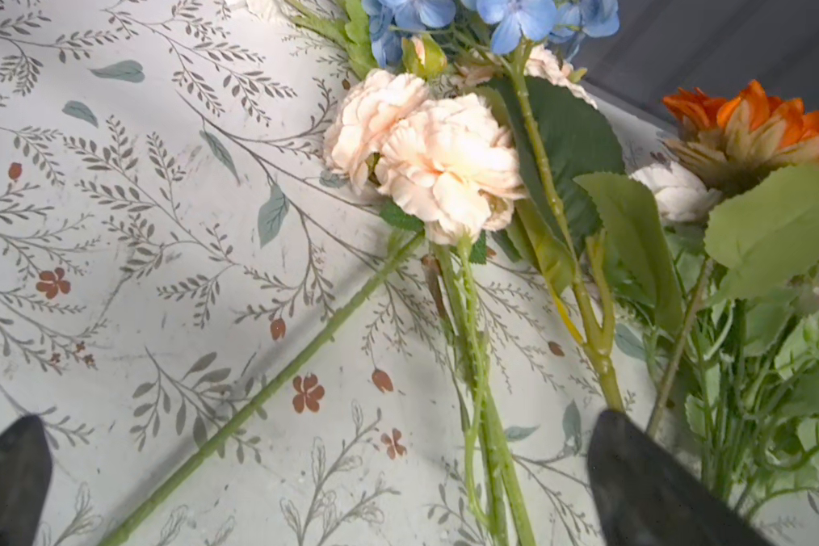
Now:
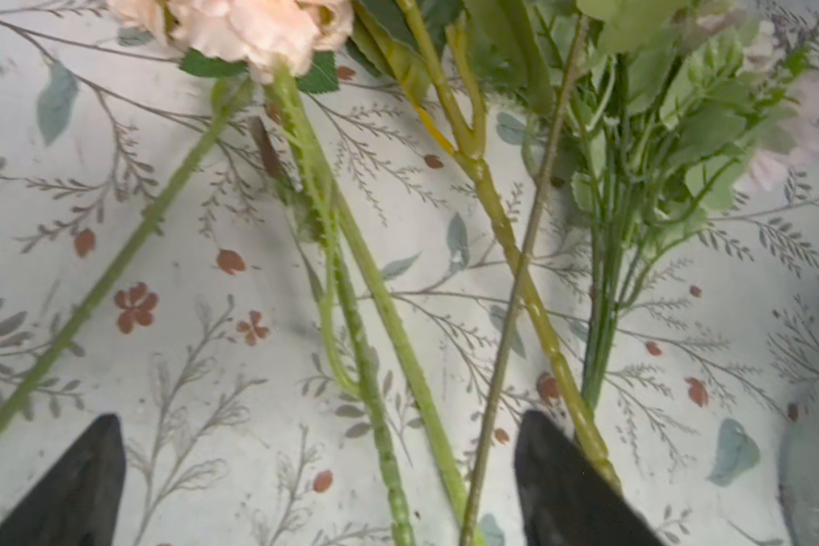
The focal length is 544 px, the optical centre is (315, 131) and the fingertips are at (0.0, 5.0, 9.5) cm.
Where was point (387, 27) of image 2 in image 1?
[549, 225]
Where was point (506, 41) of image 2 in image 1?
[639, 262]
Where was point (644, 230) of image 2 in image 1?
[754, 469]
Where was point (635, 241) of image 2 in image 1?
[744, 477]
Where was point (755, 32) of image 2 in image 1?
out of view
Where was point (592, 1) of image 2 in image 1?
[719, 248]
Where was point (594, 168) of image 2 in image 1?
[707, 395]
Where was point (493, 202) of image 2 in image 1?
[615, 398]
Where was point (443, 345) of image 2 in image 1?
[552, 518]
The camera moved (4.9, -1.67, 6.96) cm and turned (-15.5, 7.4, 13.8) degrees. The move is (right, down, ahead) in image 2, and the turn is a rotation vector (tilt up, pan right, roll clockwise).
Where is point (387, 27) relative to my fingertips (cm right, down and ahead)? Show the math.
In image 1: (549, 225)
Lens distortion: small
Without the rotation = (549, 225) rotated by (15.5, -7.4, -13.8) degrees = (468, 29)
Disparity in x = 468 − 387 = 81 px
Pixels from centre = 468 − 315 = 153 px
Depth = (focal length × move right − pixels from centre × move ahead) ÷ disparity = (544 × 4.9 − 153 × 6.96) ÷ 81 = (2665.6 − 1064.88) ÷ 81 = 1600.72 ÷ 81 = 19.8 cm
Right of the camera ≈ 2.6 cm
Down from the camera ≈ -3.6 cm
Offset = (right, down, depth) − fingertips = (2.6, -3.6, 19.8) − (0.0, 5.0, 9.5) = (2.6, -8.6, 10.3) cm
If I closed now, would that point be between the fingertips? no
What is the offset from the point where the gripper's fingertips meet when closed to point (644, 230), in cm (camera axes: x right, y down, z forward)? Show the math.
In image 1: (754, 469)
Lens distortion: small, but non-square pixels can throw off triangulation
Depth ≈ 24.1 cm
Right of the camera ≈ 14.6 cm
Down from the camera ≈ 4.1 cm
Offset = (right, down, depth) − fingertips = (14.6, 4.1, 24.1) − (0.0, 5.0, 9.5) = (14.6, -0.9, 14.6) cm
If I closed now, would that point be between the fingertips? no
